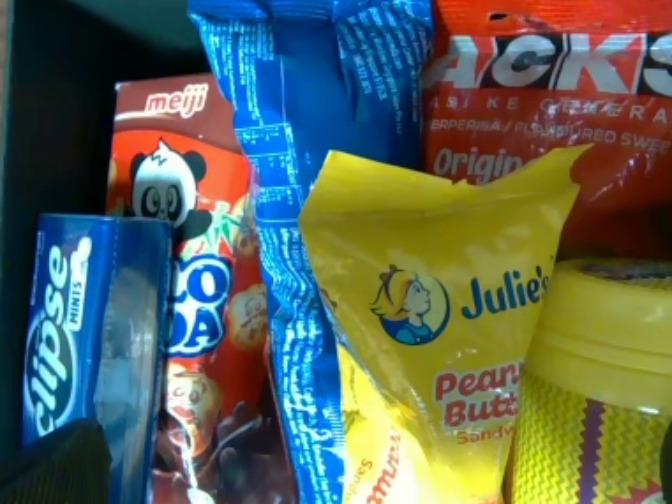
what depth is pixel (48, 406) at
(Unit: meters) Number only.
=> 0.151
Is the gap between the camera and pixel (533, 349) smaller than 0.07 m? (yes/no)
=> No.
